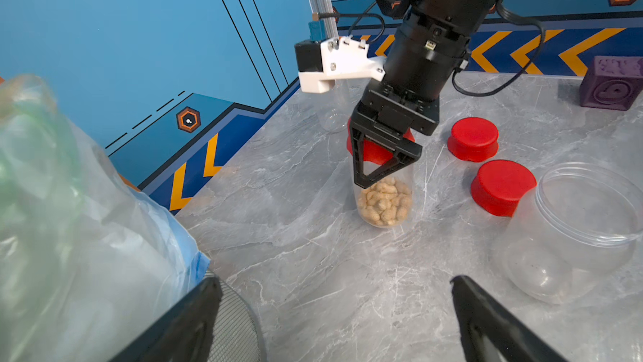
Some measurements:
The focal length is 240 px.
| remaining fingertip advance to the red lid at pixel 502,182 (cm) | 19.9 |
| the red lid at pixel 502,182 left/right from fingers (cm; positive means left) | -21.2 |
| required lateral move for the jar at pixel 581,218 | right |
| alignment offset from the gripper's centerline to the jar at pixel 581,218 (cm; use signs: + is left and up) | [-17.9, -3.3] |
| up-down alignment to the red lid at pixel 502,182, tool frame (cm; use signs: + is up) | -8.5 |
